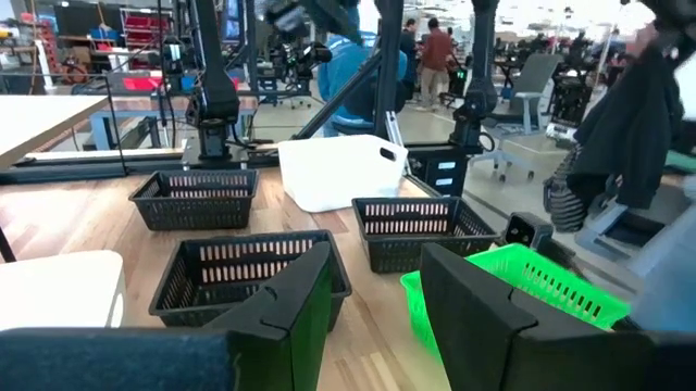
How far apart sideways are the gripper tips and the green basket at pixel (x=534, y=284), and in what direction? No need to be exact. 17cm to the right to line up with the green basket at pixel (x=534, y=284).
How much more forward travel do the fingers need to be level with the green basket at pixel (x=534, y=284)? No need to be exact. 20cm in the pointing direction.
